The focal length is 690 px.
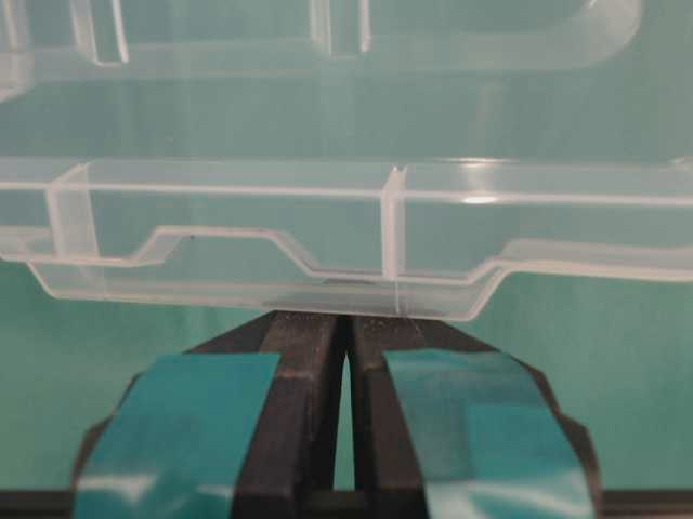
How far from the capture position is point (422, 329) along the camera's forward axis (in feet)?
0.348

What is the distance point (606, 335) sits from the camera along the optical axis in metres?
0.334

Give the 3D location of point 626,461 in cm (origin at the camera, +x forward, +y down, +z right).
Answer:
(35.5, 10.7, 15.1)

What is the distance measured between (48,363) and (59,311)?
0.093 feet

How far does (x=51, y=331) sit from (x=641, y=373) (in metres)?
0.289

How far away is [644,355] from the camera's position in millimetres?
337

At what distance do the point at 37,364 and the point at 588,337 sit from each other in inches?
10.56

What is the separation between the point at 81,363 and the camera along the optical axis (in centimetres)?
33.4

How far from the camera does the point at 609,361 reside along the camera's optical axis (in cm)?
33.8

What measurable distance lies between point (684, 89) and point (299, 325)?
0.261 metres

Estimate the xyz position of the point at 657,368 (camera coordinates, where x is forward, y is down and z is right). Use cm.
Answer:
(33.9, 5.6, 15.9)

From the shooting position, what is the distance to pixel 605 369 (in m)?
0.339

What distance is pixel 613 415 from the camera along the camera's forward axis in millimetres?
347

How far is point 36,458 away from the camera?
1.145 feet

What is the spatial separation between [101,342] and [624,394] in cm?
25.9

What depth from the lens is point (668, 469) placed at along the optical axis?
35.6cm

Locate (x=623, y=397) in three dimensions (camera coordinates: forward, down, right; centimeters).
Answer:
(34.3, 7.2, 14.4)

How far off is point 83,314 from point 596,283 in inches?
9.59
